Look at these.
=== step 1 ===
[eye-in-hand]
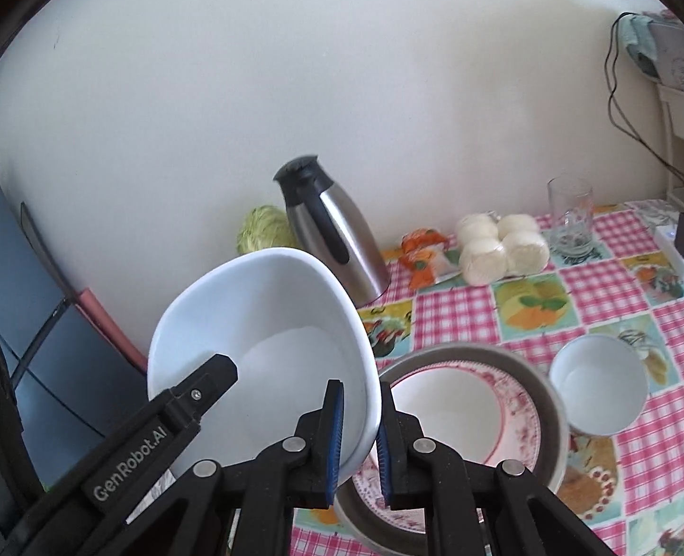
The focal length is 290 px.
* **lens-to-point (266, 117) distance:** 55.1 cm
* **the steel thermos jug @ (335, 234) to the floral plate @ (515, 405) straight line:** 31.6 cm
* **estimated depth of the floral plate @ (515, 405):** 22.5 cm
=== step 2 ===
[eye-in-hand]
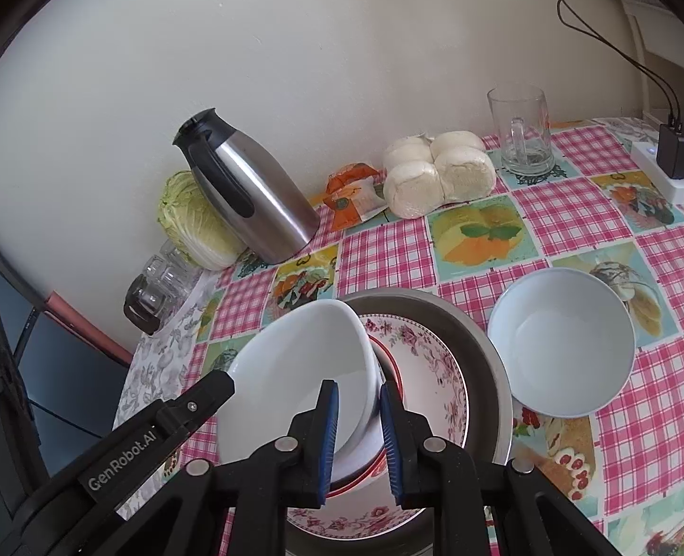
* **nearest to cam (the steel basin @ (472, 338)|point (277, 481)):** Point (277, 481)
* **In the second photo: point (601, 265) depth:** 20.8 cm
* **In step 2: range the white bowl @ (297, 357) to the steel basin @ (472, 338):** 12.1 cm
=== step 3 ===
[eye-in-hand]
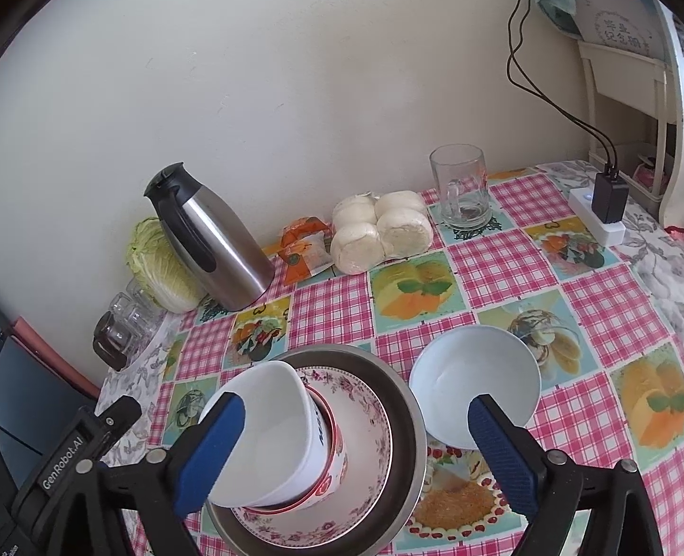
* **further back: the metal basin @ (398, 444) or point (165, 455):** The metal basin @ (398, 444)
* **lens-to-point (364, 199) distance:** 46.4 cm
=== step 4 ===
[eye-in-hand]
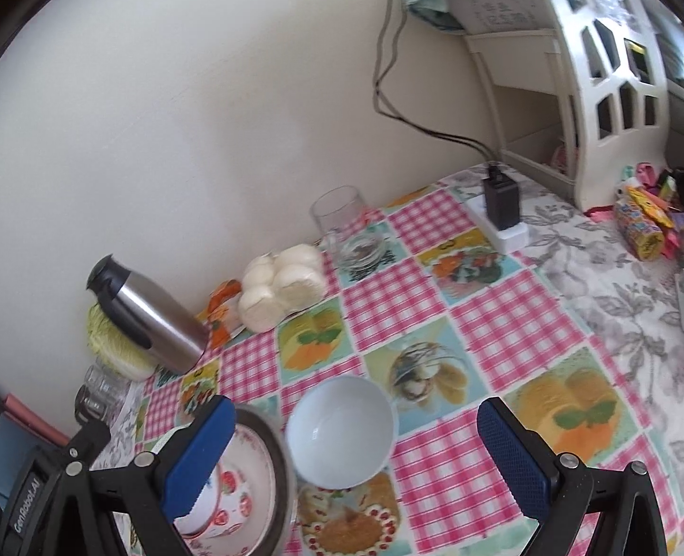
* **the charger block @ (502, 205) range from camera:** 32.5 cm
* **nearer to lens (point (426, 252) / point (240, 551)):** Point (240, 551)
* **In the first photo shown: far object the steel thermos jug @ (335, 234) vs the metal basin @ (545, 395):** The steel thermos jug
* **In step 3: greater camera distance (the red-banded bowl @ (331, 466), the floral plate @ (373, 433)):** The floral plate
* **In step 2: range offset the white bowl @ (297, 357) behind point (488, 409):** 4.1 cm
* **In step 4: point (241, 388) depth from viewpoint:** 41.1 cm
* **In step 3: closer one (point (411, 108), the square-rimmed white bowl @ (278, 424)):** The square-rimmed white bowl @ (278, 424)
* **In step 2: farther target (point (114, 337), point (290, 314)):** Point (114, 337)
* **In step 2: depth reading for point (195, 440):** 33.0 cm
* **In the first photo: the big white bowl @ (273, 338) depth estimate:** 16.3 cm
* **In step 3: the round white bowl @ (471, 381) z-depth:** 24.1 cm
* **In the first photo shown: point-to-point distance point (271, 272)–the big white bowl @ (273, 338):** 4.7 cm
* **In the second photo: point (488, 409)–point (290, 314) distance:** 14.1 cm
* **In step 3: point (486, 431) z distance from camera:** 8.3 cm
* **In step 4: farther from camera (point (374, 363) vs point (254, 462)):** Point (374, 363)
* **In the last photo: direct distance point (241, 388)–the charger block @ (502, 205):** 45.5 cm
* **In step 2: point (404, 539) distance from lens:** 11.7 cm
